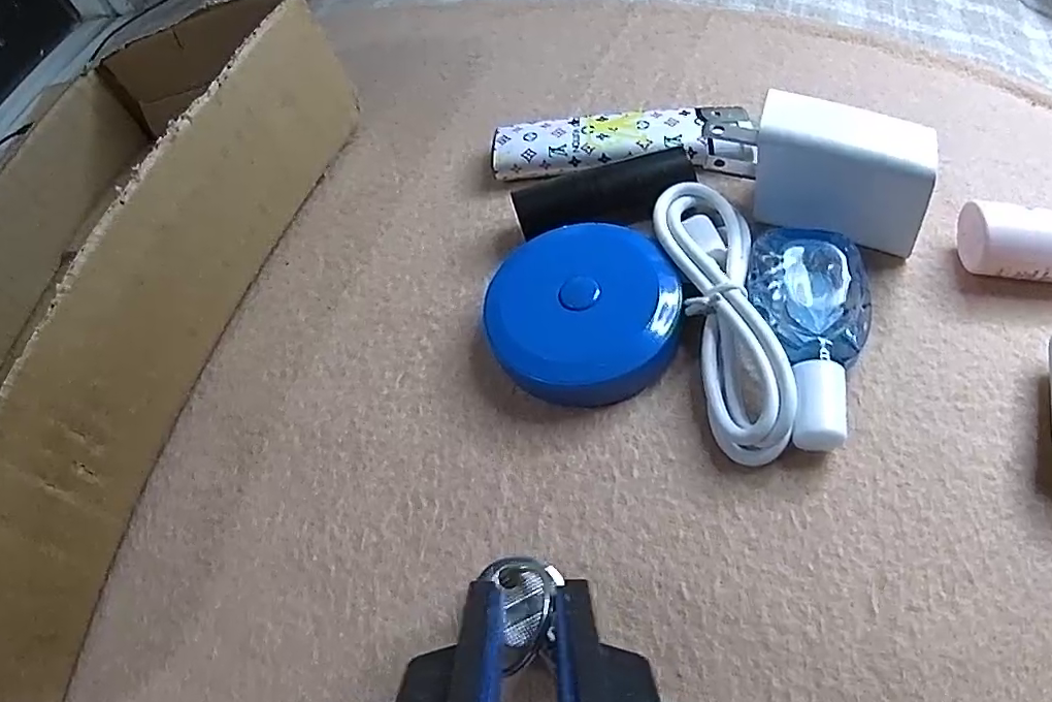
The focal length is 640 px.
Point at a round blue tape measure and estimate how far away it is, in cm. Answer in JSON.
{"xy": [584, 308], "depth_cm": 14.9}
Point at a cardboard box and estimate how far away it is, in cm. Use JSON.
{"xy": [68, 321], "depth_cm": 13.0}
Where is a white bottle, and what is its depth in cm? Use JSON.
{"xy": [1001, 237], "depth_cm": 12.6}
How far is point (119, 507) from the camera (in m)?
0.164
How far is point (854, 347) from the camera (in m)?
0.132
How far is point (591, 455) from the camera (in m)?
0.148
